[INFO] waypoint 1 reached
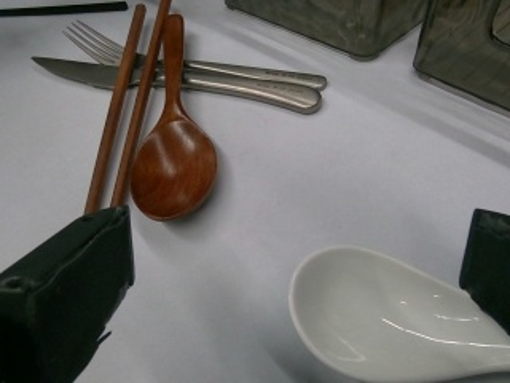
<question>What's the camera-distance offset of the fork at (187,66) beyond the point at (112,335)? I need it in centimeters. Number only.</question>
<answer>10.1</answer>
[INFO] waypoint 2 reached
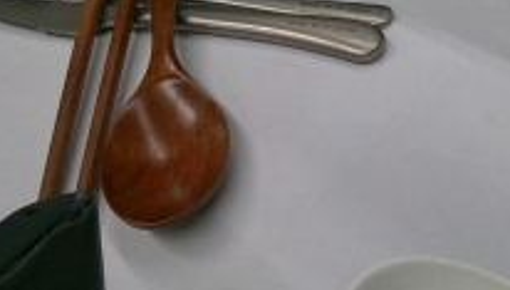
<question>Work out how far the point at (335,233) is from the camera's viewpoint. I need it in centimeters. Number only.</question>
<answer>15.1</answer>
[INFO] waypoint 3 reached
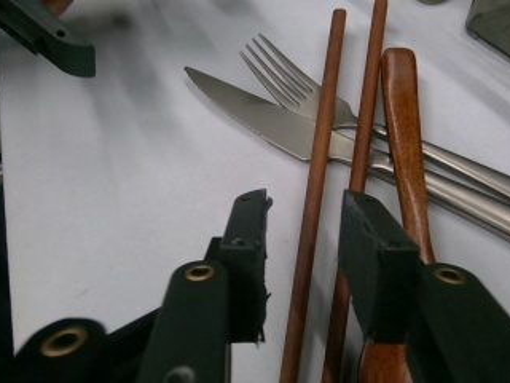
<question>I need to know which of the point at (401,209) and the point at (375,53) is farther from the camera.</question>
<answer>point at (375,53)</answer>
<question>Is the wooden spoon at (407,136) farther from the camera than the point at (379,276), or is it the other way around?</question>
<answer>wooden spoon at (407,136)</answer>
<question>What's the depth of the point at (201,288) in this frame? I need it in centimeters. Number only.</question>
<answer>6.4</answer>
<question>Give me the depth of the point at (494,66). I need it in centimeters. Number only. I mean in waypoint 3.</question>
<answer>17.1</answer>
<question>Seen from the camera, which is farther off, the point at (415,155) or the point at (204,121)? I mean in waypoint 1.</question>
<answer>point at (204,121)</answer>
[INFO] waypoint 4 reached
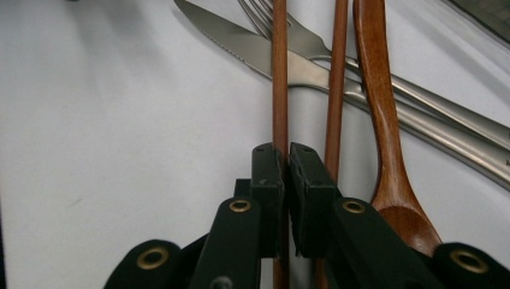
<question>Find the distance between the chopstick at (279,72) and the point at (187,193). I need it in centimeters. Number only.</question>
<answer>6.6</answer>
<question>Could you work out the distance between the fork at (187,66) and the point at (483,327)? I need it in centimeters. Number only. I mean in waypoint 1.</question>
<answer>21.3</answer>
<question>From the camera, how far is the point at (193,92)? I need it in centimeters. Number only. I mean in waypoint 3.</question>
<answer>20.4</answer>
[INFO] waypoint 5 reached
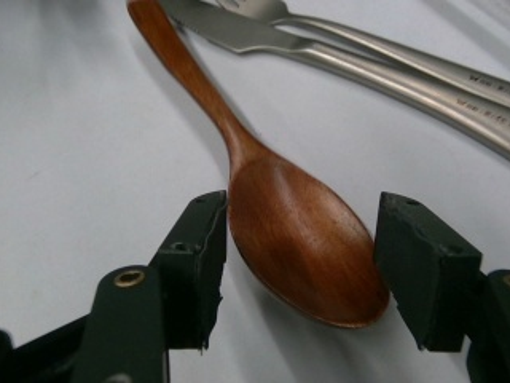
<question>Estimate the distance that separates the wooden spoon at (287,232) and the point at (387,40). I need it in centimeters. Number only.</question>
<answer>10.6</answer>
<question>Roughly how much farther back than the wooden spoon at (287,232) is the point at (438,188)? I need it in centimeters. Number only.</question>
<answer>2.2</answer>
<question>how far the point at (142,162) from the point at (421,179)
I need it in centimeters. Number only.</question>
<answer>11.4</answer>
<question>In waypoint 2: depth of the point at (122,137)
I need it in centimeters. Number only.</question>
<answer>18.0</answer>
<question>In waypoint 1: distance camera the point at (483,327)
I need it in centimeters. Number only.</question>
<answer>10.8</answer>
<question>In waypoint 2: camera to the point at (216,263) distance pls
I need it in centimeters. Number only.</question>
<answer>15.5</answer>
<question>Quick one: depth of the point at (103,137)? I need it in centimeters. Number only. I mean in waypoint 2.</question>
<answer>20.0</answer>
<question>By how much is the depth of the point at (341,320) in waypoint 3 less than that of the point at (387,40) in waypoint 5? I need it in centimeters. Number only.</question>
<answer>3.0</answer>
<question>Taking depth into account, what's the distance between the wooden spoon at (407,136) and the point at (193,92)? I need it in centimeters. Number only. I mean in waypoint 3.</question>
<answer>12.2</answer>
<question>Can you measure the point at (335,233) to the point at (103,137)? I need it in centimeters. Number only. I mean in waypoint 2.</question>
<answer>9.5</answer>
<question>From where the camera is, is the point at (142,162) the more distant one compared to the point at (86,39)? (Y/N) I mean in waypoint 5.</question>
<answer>N</answer>
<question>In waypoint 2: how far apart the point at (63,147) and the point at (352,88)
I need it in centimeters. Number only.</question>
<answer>10.6</answer>
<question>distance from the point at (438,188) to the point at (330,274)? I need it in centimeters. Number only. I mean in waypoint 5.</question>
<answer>5.9</answer>
